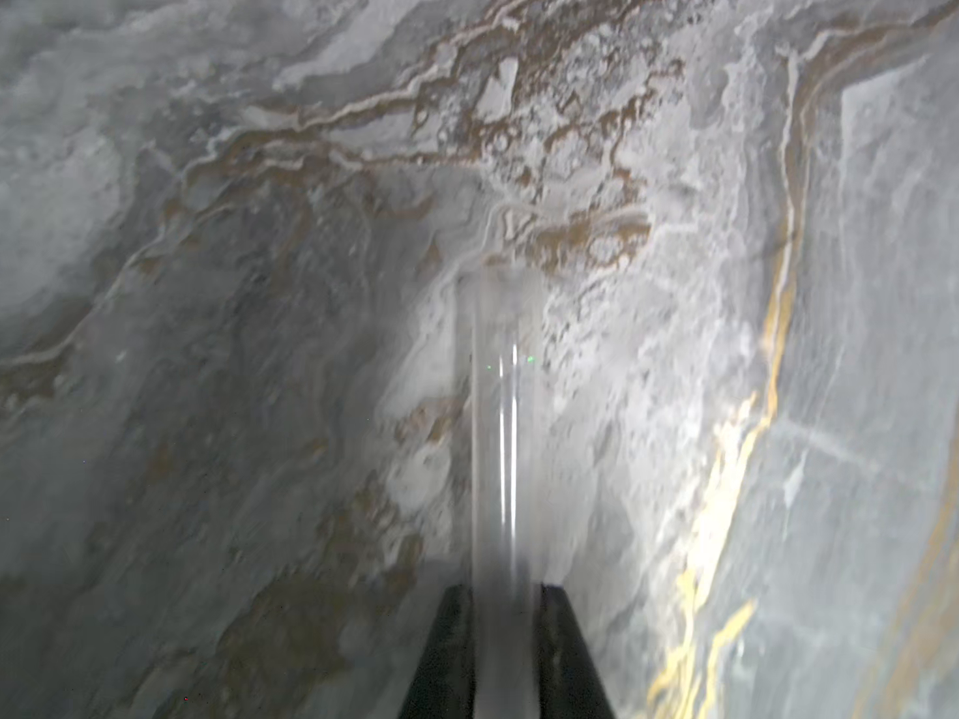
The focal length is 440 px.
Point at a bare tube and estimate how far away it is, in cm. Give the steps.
Pixel: (506, 291)
Edge pixels: (472, 524), (535, 524)
Size in the image = 535 − 472 = 63 px
True size ≈ 1.4 cm
Depth = focal length × true size ÷ size in the image = 440 × 1.4 ÷ 63 = 9.8 cm
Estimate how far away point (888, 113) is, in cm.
10.0
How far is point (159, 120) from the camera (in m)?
0.107
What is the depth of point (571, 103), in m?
0.103
